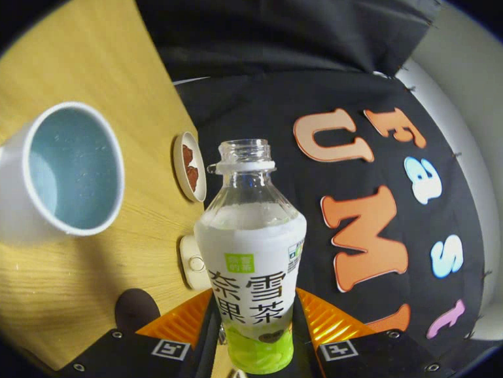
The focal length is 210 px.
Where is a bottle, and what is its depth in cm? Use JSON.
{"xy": [250, 227], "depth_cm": 8.5}
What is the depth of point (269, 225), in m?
0.086
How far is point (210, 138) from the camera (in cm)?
66.3
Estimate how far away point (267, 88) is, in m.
0.717
